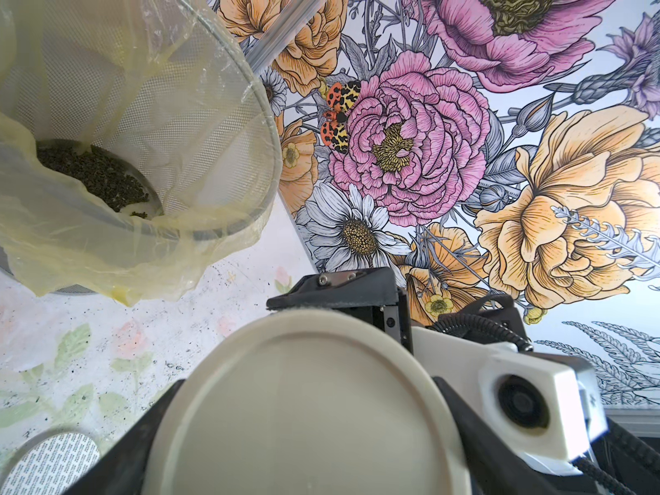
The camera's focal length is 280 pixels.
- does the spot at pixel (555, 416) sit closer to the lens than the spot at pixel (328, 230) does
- Yes
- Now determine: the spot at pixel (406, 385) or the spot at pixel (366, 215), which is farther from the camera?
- The spot at pixel (366, 215)
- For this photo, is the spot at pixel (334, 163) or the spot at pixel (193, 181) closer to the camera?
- The spot at pixel (193, 181)
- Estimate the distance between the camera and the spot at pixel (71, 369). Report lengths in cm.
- 31.9 cm
